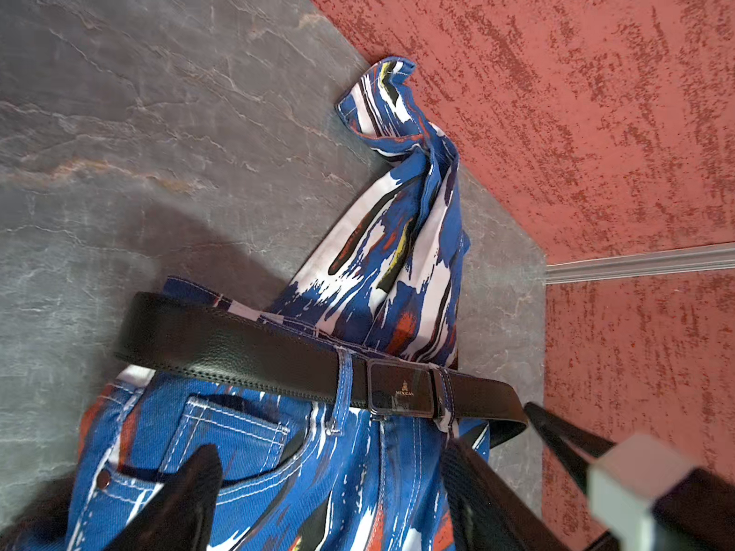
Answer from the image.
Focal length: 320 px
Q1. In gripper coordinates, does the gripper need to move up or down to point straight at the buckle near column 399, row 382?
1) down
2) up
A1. 1) down

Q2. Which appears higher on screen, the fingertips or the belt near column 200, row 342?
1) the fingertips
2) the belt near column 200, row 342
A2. 2) the belt near column 200, row 342

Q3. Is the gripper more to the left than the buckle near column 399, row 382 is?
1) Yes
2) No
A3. 1) Yes

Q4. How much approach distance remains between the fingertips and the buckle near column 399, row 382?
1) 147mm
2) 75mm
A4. 1) 147mm

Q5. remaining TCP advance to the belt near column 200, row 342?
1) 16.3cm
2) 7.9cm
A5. 2) 7.9cm

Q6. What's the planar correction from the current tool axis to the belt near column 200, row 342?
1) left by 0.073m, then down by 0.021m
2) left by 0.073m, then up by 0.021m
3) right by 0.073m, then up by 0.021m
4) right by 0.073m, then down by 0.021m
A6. 1) left by 0.073m, then down by 0.021m

